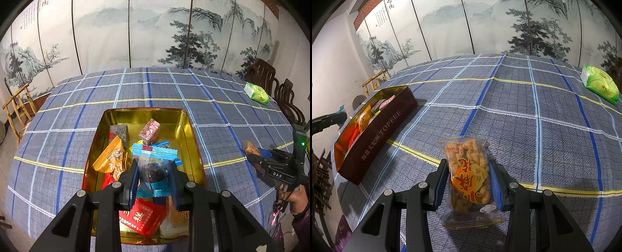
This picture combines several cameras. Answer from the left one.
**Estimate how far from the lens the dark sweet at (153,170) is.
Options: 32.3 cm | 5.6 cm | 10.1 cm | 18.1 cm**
10.1 cm

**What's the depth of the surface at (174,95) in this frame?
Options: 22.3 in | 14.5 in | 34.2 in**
14.5 in

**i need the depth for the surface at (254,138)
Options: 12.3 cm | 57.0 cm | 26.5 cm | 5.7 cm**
26.5 cm

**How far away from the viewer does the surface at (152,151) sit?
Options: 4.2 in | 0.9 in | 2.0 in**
4.2 in

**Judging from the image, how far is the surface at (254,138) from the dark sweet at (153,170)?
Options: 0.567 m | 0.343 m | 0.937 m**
0.343 m

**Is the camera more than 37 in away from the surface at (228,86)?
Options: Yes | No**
No

